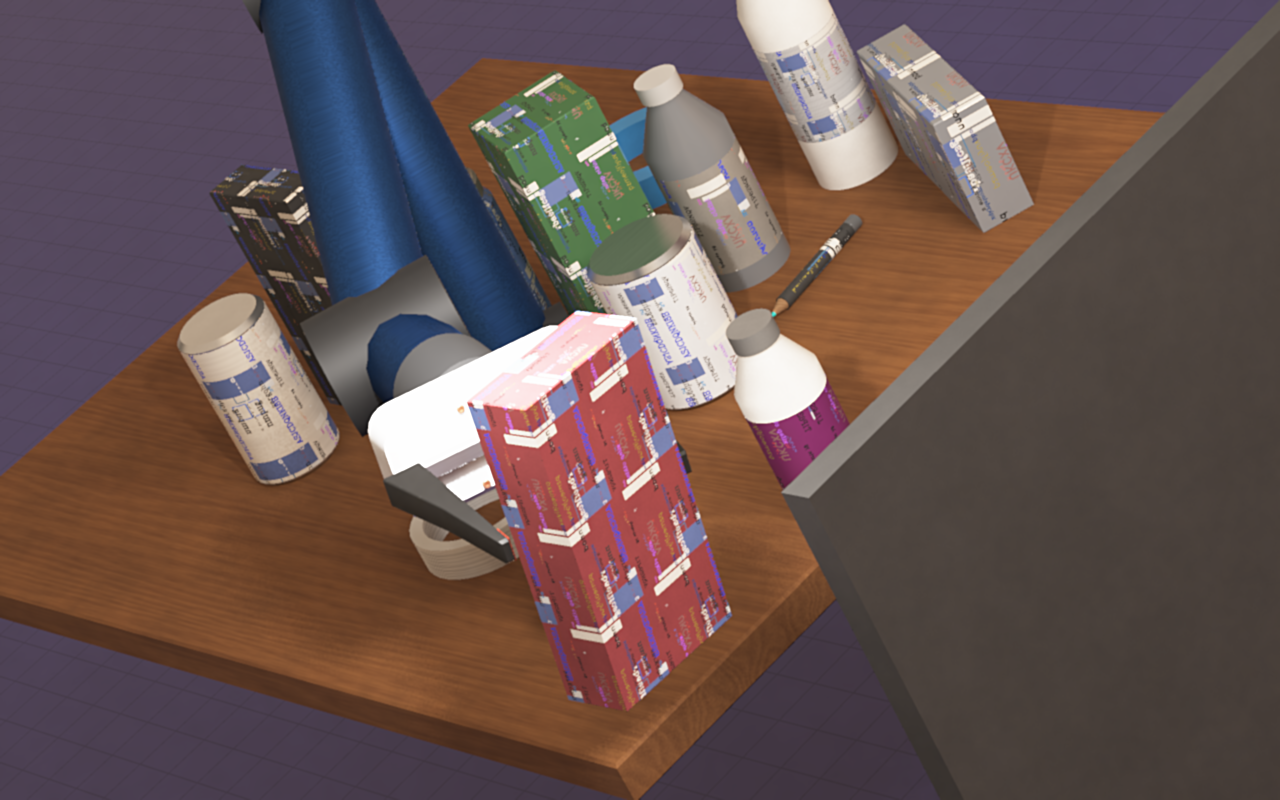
**Question:** Depth of the box at column 945, row 128 from the viewer?
(A) 4.0 m (B) 2.7 m
**Answer:** (B) 2.7 m

**Question:** closer to camera: the can at column 258, row 389 or point column 914, row 677?
(A) point column 914, row 677 (B) the can at column 258, row 389
**Answer:** (A) point column 914, row 677

**Question:** From the camera's point of view, which is nearer: point column 830, row 612 or point column 989, row 151?
(A) point column 989, row 151 (B) point column 830, row 612
**Answer:** (A) point column 989, row 151

**Question:** Looking at this photo, what's the depth of the bottle at column 783, row 395?
(A) 4.9 m (B) 2.5 m
**Answer:** (B) 2.5 m

**Question:** Which one is more in the foreground, point column 686, row 441 or point column 560, row 527?
(A) point column 686, row 441 (B) point column 560, row 527
**Answer:** (B) point column 560, row 527

**Question:** How far from the box at column 945, row 128 is the can at column 258, row 389?
(A) 0.5 m (B) 0.2 m
**Answer:** (A) 0.5 m

